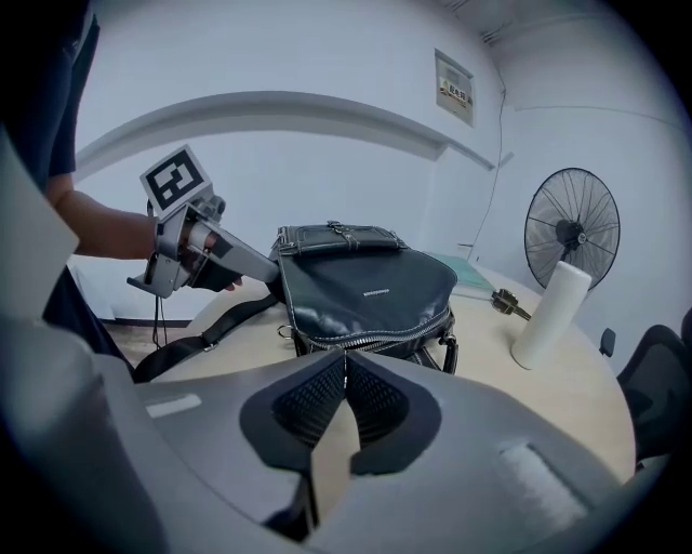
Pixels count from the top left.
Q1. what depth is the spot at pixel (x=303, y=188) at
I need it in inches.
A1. 33.1 in.

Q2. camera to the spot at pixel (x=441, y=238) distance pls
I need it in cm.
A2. 122.0 cm.

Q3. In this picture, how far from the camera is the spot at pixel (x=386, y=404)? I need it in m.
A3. 0.065 m.

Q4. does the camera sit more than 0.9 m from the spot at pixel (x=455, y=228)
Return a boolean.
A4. True

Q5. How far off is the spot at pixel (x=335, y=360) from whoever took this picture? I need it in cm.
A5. 9.2 cm.

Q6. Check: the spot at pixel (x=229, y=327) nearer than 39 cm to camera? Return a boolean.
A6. True

